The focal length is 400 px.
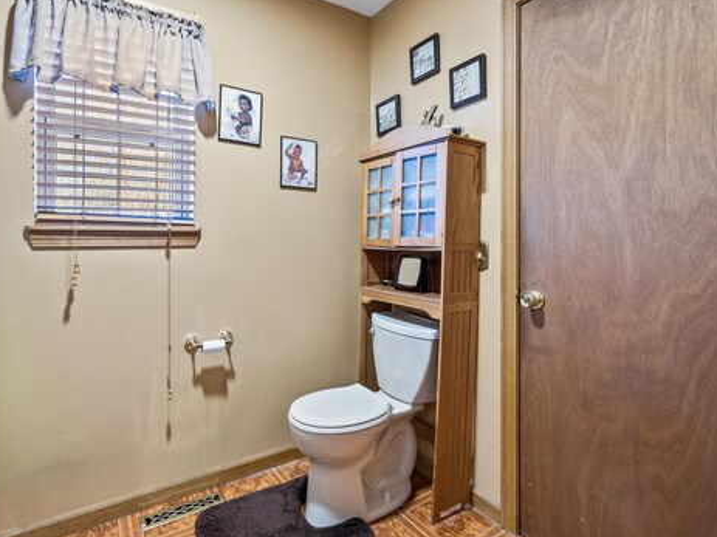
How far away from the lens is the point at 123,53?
148 centimetres

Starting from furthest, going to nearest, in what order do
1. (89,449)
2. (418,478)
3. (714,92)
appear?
(418,478) → (89,449) → (714,92)

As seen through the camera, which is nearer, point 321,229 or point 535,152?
point 535,152

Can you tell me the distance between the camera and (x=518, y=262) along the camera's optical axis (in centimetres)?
159

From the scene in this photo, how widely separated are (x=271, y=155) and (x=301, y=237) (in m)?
0.43

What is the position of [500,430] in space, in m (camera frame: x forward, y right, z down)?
(1.66, 0.56, 0.65)

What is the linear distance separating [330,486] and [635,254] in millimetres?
1361

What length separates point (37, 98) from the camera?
1364 mm

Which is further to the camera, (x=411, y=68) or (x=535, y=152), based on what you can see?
(x=411, y=68)

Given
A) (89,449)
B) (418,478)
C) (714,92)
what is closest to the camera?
(714,92)

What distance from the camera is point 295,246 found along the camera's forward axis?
201 centimetres

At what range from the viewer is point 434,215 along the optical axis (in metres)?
1.64

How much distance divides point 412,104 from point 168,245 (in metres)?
1.35

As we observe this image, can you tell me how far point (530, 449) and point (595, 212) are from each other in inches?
35.7

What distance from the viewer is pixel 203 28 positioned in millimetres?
1681

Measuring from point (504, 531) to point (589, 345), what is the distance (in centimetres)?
85

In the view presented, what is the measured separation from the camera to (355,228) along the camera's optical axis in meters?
2.22

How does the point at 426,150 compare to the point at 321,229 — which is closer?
the point at 426,150

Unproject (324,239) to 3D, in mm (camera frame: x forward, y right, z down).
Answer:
(2113, -191, -158)

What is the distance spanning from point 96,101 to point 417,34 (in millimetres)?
1475

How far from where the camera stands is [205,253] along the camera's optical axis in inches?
68.8

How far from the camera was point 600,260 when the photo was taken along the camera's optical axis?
1.37 meters

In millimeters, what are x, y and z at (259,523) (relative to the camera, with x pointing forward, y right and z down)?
(1595, -407, 1029)
